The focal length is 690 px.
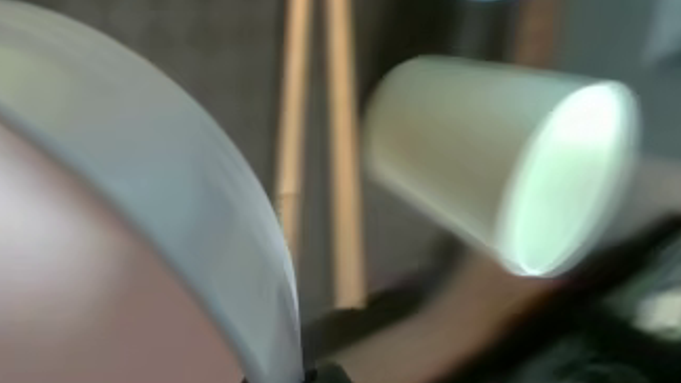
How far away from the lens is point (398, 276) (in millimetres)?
352

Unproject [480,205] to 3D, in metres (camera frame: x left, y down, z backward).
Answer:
(-0.049, 0.005, -0.248)

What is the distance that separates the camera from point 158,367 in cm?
13.8

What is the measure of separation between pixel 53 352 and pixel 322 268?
0.17m

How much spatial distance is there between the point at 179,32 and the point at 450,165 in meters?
0.11

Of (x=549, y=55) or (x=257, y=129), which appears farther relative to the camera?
(x=549, y=55)

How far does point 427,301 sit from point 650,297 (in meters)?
0.24

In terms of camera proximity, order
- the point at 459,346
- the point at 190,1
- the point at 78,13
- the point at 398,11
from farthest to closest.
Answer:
the point at 459,346 > the point at 398,11 > the point at 190,1 > the point at 78,13

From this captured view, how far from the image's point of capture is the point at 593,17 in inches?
14.26

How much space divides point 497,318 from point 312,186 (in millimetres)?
210

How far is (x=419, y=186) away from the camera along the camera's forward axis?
0.28m

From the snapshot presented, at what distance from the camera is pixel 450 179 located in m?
0.26

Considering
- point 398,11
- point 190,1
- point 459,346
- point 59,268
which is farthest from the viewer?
point 459,346

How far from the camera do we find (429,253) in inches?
14.34

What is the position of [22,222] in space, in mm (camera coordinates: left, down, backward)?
(65, 6, -134)

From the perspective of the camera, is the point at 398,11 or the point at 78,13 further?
the point at 398,11

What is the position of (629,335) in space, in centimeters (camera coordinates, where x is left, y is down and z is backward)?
(-20.1, 10.0, -49.8)

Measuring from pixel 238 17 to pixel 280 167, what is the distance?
0.06 meters

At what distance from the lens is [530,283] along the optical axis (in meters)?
0.46

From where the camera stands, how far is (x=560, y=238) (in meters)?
0.27

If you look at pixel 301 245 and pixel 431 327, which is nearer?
pixel 301 245

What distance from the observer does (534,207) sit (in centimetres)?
25.2
